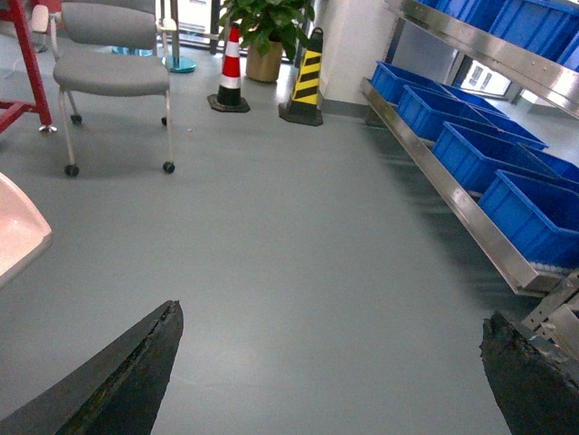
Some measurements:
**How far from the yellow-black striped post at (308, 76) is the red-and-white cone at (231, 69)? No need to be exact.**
0.5 metres

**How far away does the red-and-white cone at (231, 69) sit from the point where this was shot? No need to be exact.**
2.5 metres

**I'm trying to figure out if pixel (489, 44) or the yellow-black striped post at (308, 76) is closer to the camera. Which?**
pixel (489, 44)

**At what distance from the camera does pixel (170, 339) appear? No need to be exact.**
0.1 metres

